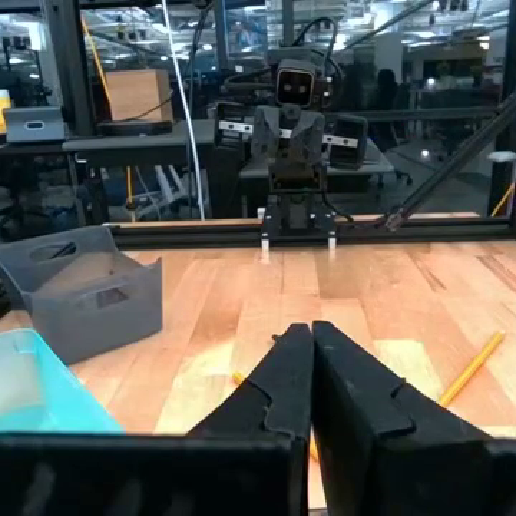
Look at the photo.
The TCP must translate sideways to align with the grey bin at <86, 293>, by 0.181 m to the left.
Only counting the approach direction, the grey bin at <86, 293> is forward of the fingertip plane by 0.302 m.
